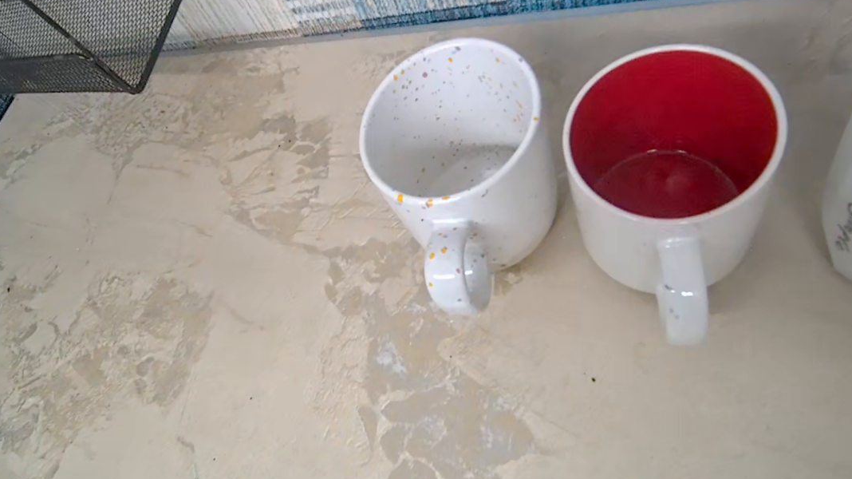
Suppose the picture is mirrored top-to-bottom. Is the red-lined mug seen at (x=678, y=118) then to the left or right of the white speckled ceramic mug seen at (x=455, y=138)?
Right

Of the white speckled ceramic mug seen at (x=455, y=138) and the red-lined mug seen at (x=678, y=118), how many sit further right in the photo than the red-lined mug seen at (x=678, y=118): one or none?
None

